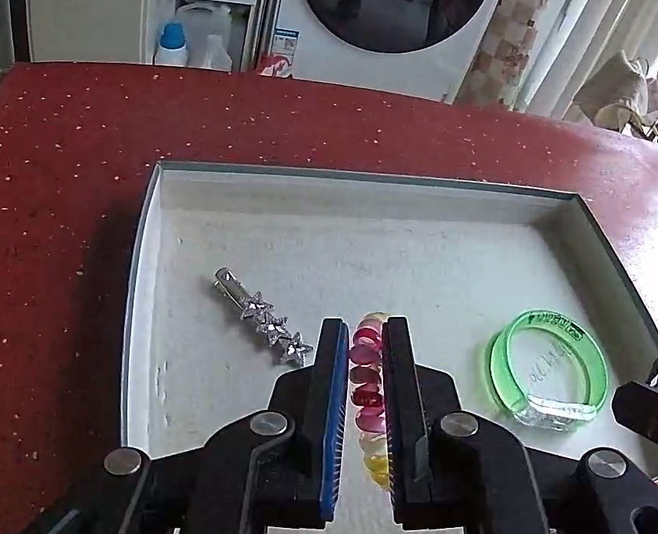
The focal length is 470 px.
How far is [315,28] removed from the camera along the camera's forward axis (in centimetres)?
109.3

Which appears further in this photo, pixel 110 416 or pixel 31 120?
pixel 31 120

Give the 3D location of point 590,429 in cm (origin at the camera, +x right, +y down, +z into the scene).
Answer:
(14.4, 9.7, 22.9)

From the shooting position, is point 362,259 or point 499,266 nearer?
point 362,259

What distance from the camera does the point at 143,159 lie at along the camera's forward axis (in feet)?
0.960

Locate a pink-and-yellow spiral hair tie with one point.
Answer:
(367, 396)

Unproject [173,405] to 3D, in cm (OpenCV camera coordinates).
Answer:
(-7.0, 6.3, 19.9)

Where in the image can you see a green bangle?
[547,369]

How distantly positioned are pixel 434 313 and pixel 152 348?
151mm

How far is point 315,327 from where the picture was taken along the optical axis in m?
0.240

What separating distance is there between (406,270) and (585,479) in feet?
0.710

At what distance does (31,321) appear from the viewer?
207 mm

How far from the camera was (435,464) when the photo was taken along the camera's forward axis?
0.075 m

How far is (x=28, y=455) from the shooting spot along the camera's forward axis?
0.553 ft

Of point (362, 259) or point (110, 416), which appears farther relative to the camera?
point (362, 259)

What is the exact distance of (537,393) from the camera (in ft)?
0.780

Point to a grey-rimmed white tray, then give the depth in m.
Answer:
[177,238], 0.255 m

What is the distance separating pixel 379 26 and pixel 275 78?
0.871 m

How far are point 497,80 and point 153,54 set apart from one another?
39.13 inches

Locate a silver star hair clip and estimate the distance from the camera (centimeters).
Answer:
(263, 319), 22.7 centimeters

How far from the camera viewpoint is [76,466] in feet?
0.567
